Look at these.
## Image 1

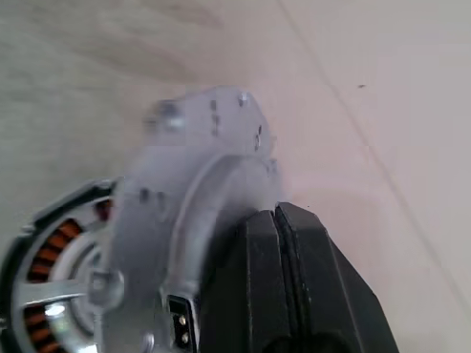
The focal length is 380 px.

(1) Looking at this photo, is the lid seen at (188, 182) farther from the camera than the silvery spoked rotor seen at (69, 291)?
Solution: No.
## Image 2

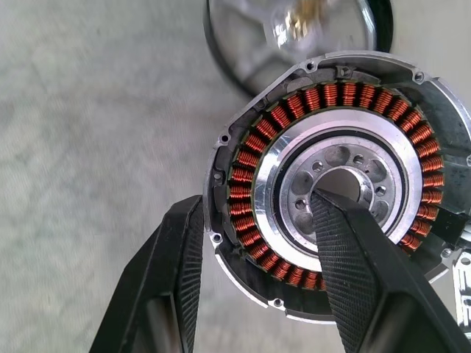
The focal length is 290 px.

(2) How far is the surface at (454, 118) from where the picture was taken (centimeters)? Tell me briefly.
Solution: About 10.4 cm from the camera.
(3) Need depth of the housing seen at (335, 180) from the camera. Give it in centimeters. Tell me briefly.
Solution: It's 11.3 cm away.
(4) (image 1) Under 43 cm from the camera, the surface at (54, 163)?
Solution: Yes.
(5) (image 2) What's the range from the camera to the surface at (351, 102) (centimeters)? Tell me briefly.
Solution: Somewhere near 10.6 cm.
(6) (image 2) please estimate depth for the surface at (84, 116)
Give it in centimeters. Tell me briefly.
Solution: It's 12.0 cm away.
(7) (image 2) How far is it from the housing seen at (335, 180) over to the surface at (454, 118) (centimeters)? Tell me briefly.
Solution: About 4.7 cm, straight-line.
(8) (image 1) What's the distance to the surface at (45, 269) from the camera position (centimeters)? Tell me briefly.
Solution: Around 15.5 cm.
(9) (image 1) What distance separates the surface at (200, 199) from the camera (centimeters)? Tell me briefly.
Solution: The depth is 8.2 cm.
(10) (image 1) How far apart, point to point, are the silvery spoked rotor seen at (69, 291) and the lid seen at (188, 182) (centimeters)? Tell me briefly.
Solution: They're about 10.0 cm apart.
